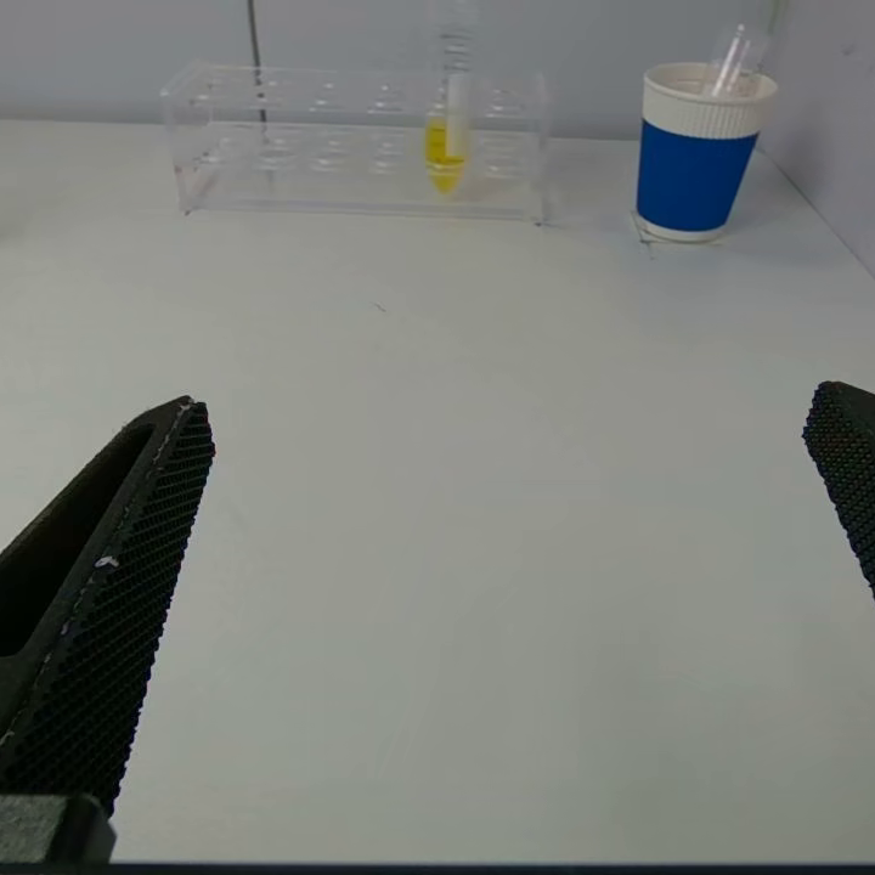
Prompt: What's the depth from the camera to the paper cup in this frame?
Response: around 44.9 cm

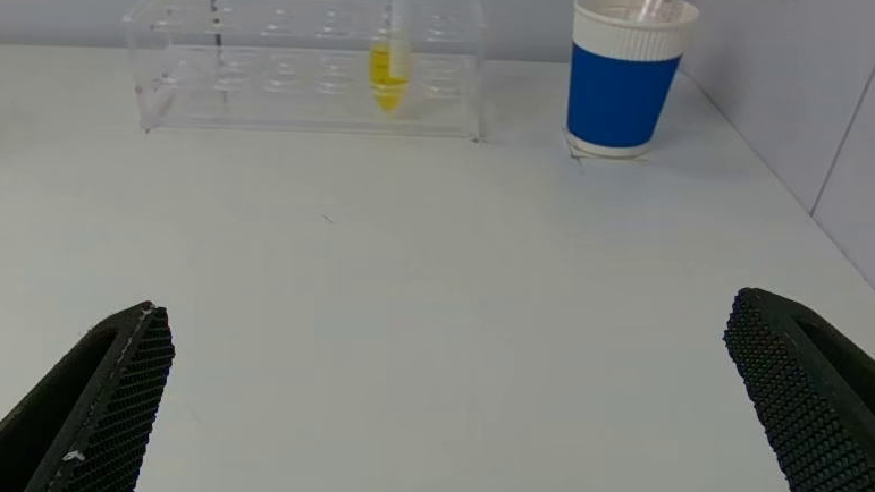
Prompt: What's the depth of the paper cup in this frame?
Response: around 45.0 cm

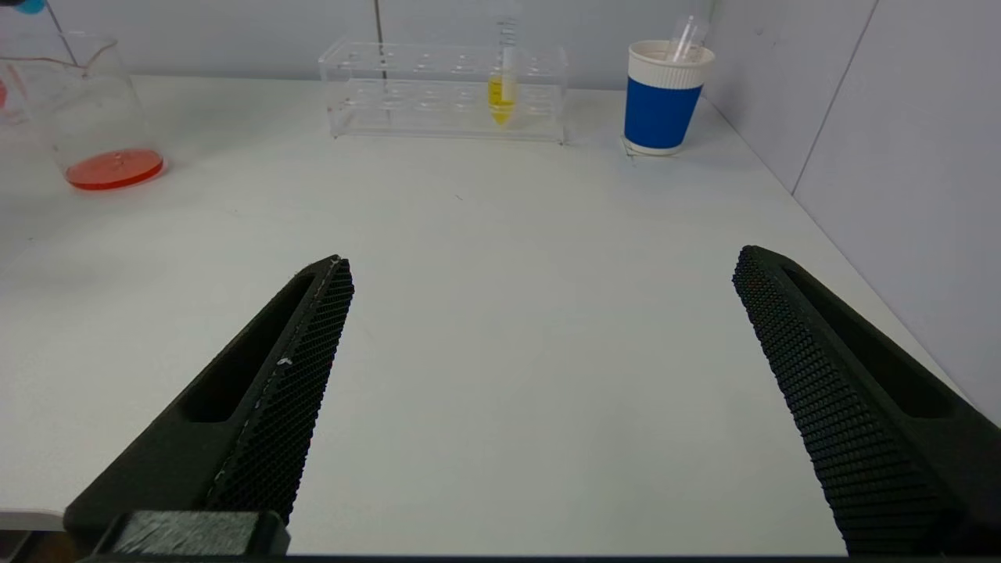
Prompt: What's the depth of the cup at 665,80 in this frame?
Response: around 45.0 cm

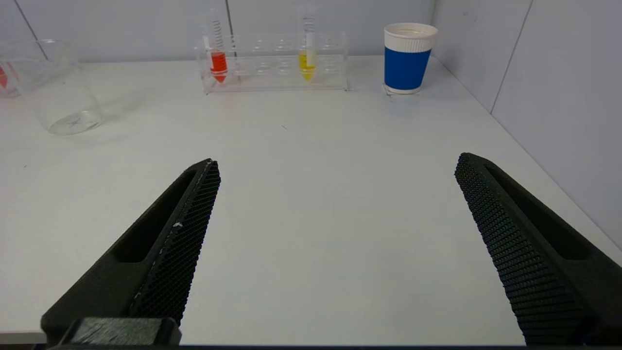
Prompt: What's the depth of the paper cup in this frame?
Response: around 44.3 cm

